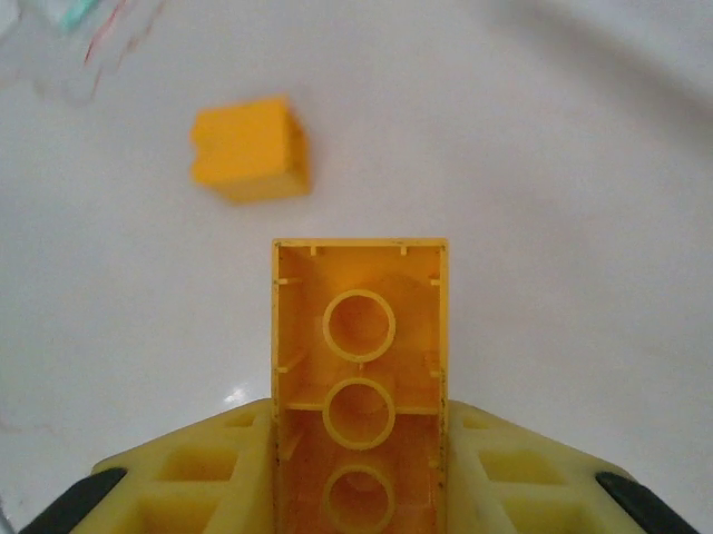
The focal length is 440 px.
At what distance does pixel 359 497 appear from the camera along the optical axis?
0.080 m

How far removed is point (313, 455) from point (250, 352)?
0.114 m

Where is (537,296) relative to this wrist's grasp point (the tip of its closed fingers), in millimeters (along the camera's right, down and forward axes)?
(70, -22, 77)

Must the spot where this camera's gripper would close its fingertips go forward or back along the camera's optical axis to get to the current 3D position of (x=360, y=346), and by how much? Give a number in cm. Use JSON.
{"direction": "back", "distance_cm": 1.7}

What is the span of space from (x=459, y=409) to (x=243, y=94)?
18.2cm

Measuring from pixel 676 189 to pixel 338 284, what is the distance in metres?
0.158

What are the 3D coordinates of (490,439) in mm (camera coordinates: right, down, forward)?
(23, 29, 74)

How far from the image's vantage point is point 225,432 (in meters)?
0.076

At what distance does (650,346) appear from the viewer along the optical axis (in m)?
0.161

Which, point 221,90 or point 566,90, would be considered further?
point 221,90

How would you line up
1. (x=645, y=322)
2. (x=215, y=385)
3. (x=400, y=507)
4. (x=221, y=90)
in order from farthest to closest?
(x=221, y=90) → (x=215, y=385) → (x=645, y=322) → (x=400, y=507)

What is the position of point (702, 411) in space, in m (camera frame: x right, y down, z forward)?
(0.124, 0.052, 0.155)

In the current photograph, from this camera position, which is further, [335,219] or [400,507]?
[335,219]

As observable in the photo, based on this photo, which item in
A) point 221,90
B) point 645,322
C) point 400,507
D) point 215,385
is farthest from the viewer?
point 221,90

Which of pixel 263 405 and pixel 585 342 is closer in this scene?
pixel 263 405

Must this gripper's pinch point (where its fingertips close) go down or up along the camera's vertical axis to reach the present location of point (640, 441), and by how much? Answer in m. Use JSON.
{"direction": "down", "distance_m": 0.030}

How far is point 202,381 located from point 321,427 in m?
0.127

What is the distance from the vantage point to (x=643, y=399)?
0.159 m

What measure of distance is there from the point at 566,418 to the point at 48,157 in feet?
0.894

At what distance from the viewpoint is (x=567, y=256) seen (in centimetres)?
17.1

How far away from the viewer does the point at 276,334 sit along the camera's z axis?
0.262 feet

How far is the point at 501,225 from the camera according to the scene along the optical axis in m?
0.178

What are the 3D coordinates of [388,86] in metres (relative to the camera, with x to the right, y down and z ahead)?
(0.015, -0.081, 0.196)

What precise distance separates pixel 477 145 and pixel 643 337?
0.324ft

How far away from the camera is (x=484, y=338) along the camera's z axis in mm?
173

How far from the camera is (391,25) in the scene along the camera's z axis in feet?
0.657

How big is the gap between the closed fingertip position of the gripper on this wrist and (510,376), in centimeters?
9.6
